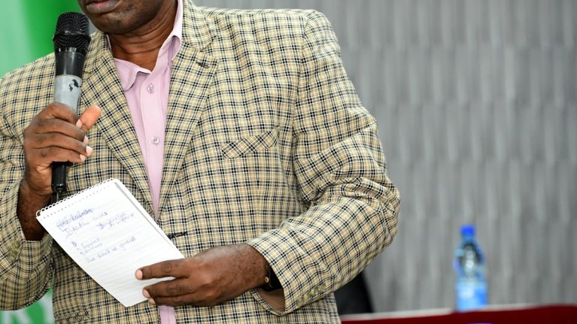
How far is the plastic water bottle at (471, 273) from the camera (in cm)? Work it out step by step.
Endpoints: (469, 224), (472, 310)
Actual size ≈ 32.7 cm
Size in pixels = √((472 − 469)² + (310 − 224)²) = 86 px
Focal length ≈ 1870 px
Depth = focal length × actual size / size in pixels = 1870 × 32.7 / 86 = 711.0 cm
